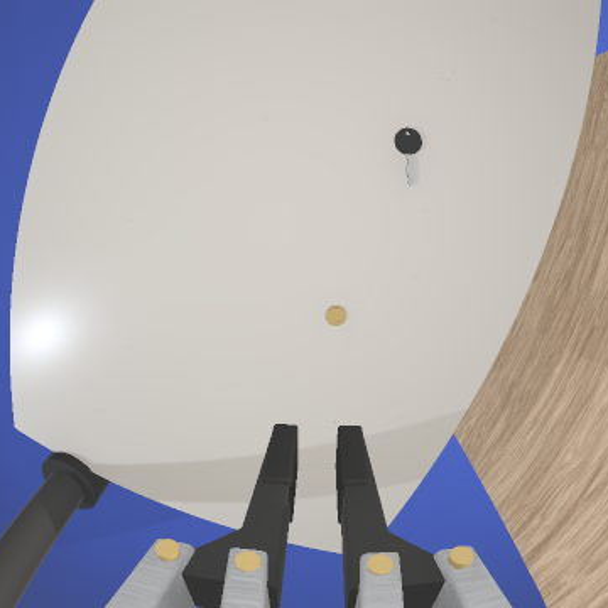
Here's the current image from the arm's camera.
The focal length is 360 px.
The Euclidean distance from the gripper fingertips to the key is 25cm.
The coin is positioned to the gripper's right.
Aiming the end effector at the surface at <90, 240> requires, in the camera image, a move up.
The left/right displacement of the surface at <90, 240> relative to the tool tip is 22cm left.
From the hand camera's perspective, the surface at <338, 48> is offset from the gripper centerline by 22cm up.
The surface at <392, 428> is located 27cm from the end effector's fingertips.
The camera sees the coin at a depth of 31cm.
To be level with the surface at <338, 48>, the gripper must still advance 21cm.
